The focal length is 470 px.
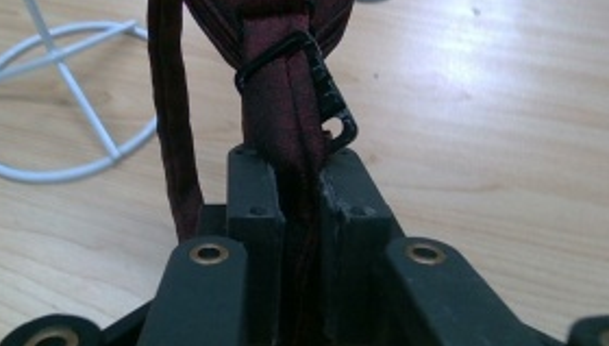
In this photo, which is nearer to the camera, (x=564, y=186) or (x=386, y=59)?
(x=564, y=186)

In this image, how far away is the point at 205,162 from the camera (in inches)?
10.22

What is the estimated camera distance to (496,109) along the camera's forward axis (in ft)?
0.95

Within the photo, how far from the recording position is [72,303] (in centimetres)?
21.2

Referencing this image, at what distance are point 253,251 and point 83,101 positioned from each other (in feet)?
0.75

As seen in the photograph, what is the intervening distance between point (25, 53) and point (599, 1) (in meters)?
0.40

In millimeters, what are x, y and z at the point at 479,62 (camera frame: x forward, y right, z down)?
(311, 110, -71)

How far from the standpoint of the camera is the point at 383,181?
0.26 meters

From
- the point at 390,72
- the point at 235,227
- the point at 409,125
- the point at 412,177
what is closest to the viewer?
the point at 235,227

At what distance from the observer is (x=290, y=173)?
90 mm

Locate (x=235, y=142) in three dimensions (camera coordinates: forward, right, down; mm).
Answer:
(268, -40, -17)

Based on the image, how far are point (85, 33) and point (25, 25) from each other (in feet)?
0.17

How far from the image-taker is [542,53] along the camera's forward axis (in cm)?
31.7

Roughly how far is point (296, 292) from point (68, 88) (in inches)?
9.30

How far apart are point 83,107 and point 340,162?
21.7 centimetres

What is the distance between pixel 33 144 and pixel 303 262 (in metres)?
0.24

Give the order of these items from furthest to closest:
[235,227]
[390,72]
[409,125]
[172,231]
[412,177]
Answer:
1. [390,72]
2. [409,125]
3. [412,177]
4. [172,231]
5. [235,227]

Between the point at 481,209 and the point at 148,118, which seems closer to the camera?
the point at 481,209

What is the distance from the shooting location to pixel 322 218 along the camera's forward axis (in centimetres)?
8.5

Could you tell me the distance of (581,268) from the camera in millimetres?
234

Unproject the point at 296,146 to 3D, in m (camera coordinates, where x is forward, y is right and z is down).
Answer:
(0.090, -0.002, -0.005)

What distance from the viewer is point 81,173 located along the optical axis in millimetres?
248

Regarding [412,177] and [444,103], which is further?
[444,103]
